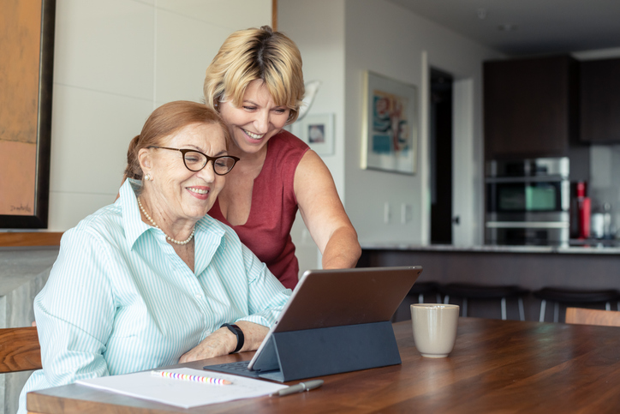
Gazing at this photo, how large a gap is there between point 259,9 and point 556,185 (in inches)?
151

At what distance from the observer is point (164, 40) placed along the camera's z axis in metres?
2.50

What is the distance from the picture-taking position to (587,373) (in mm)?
1112

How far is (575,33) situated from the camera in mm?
5875

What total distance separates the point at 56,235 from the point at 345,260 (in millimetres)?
1054

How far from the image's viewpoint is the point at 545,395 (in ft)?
3.07

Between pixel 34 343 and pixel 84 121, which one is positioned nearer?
pixel 34 343

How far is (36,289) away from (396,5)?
380cm

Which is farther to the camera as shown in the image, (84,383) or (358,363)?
(358,363)

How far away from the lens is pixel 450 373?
3.57ft

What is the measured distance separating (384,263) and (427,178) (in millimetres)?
1264

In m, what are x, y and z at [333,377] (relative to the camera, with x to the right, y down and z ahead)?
(0.04, 0.27, 1.03)

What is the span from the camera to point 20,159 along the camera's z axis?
79.4 inches

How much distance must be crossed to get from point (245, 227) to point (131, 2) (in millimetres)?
1047

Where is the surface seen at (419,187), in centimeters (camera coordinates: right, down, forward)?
(91, -16, 542)

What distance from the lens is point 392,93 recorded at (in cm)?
501

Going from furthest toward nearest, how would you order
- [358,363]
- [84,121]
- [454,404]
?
1. [84,121]
2. [358,363]
3. [454,404]

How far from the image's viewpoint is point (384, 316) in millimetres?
1175

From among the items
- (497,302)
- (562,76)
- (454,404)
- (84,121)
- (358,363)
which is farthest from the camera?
(562,76)

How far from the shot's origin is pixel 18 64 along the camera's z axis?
2.02 metres

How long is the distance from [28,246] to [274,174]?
2.69ft

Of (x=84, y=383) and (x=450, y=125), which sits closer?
(x=84, y=383)

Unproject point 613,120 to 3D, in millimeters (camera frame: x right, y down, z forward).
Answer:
(2791, -795, 5984)
